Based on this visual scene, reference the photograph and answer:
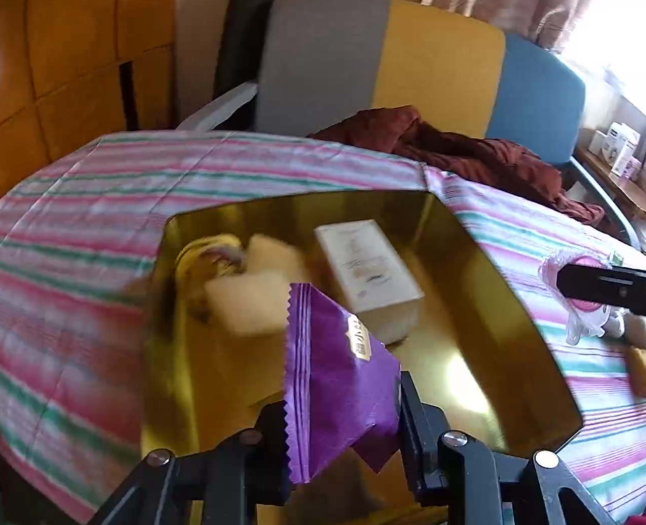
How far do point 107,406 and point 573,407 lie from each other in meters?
0.349

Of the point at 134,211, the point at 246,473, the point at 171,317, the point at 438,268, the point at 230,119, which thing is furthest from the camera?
the point at 230,119

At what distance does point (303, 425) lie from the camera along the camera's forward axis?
69 mm

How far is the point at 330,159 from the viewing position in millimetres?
460

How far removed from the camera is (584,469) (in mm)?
146

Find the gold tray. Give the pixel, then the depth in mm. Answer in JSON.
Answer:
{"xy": [519, 307], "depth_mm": 210}

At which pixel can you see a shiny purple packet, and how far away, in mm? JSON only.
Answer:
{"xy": [338, 378], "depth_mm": 80}

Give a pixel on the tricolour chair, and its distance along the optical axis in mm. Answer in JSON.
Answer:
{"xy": [433, 61], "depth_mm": 767}

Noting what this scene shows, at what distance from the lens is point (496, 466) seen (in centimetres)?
5.9

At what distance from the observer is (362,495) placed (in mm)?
154

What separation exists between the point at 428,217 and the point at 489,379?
0.609 ft

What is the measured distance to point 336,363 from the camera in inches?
3.25

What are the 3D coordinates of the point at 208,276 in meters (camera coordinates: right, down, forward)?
(-0.087, 0.009, 0.223)

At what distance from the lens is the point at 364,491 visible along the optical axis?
0.156 metres

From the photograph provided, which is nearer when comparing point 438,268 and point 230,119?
point 438,268

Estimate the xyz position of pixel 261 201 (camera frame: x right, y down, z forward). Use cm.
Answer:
(-5.8, -5.8, 28.4)

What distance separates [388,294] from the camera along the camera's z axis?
0.207 meters

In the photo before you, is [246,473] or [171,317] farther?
[171,317]

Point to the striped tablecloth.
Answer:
[66, 227]

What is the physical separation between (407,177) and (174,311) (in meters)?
0.362

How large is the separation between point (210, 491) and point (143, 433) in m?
0.113
